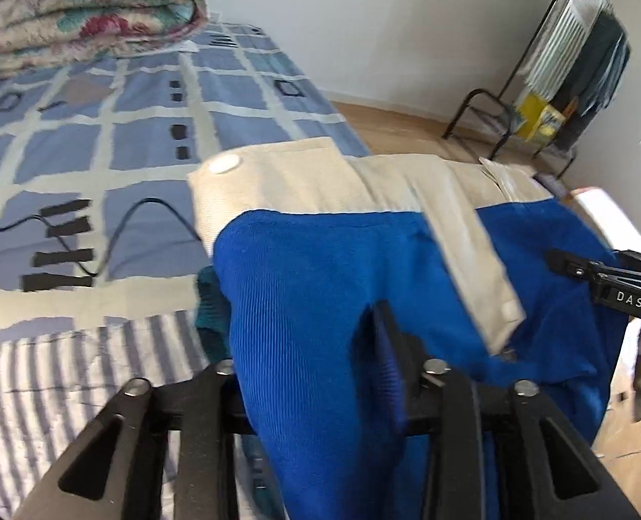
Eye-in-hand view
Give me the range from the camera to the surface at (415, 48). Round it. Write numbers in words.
Forty-six inches
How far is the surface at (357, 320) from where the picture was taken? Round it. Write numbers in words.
Four inches
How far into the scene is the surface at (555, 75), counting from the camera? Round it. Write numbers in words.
Forty-four inches
